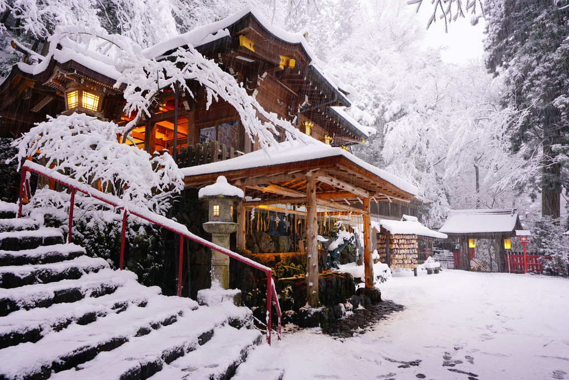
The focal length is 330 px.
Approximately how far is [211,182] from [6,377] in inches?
255

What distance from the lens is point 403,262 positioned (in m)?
19.1

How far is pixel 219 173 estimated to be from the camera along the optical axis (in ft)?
27.7

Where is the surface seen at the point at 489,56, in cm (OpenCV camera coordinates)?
(1388, -906, 2230)

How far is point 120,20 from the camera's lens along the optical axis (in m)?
13.7

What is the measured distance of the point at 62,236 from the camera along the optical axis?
5.57m

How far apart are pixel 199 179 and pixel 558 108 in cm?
1984

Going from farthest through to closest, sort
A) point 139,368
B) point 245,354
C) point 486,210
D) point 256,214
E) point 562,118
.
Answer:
point 486,210, point 562,118, point 256,214, point 245,354, point 139,368

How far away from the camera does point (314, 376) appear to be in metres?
4.78

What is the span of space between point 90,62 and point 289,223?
10.1 m

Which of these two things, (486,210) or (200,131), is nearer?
(200,131)

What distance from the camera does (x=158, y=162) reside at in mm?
7371

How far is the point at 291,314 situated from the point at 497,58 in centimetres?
2304

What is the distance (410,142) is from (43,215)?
24.2 metres

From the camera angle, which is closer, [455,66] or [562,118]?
[562,118]

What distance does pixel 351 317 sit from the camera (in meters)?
8.90

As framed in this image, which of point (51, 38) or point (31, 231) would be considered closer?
point (31, 231)

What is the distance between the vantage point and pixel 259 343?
5281mm

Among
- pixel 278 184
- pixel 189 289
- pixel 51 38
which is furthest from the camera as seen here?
pixel 278 184

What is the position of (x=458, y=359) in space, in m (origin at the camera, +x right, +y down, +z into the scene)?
(3.11, 3.02, 5.89)

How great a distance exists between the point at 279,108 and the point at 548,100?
16.2m

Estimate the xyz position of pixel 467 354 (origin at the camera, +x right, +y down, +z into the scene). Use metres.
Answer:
(3.43, 3.07, 6.17)

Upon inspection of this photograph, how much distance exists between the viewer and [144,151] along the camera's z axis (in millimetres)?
6734
